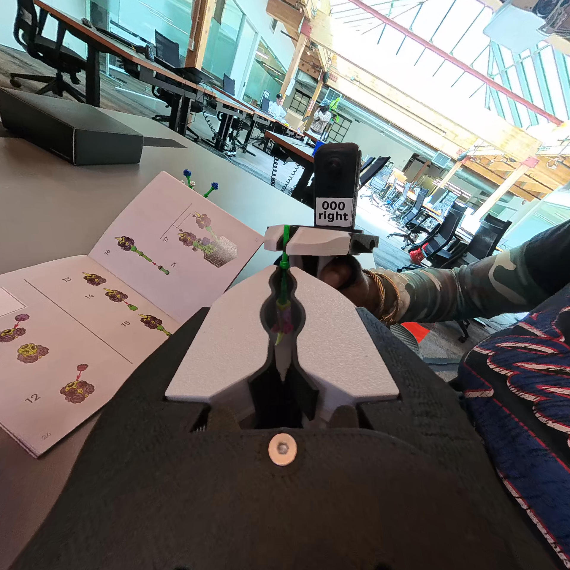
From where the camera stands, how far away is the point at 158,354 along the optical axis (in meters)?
0.075

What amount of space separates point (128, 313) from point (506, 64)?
6.781 meters

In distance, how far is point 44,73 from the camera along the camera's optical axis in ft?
9.649

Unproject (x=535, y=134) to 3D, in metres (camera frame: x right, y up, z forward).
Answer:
(5.043, 3.022, 4.816)

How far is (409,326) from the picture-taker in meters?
1.149

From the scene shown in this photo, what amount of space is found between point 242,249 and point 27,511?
0.177 meters

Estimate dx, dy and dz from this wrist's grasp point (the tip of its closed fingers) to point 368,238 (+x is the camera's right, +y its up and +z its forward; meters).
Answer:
(0.065, 0.026, 0.040)

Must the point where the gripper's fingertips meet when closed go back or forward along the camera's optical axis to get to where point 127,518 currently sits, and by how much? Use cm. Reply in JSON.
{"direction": "back", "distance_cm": 10.3}

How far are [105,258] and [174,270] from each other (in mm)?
62

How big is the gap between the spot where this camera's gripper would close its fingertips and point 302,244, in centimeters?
2.0

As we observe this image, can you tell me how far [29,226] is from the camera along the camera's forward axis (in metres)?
0.208

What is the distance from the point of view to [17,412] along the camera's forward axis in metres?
0.116

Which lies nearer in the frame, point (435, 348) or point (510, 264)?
point (510, 264)

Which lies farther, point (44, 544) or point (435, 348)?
point (435, 348)

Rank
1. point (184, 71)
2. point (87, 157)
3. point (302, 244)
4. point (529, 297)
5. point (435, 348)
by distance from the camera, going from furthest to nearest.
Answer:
point (184, 71), point (435, 348), point (87, 157), point (529, 297), point (302, 244)

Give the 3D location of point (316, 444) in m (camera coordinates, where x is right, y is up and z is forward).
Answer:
(0.007, -0.033, 0.050)

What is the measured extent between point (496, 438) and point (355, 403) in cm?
22.7

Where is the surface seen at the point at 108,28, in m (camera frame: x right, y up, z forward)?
(-2.758, 4.015, 3.737)

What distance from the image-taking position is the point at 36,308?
0.156 m

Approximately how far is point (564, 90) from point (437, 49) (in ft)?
7.139

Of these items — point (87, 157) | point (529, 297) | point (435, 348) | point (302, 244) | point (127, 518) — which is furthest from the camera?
point (435, 348)

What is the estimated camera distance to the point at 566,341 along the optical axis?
0.641 ft

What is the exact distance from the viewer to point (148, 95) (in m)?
4.470

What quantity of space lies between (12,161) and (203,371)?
377mm

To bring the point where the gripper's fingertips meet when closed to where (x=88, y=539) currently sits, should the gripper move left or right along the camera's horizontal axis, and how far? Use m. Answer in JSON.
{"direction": "left", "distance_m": 0.031}

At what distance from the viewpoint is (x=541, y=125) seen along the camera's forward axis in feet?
15.490

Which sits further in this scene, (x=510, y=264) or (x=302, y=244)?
(x=510, y=264)
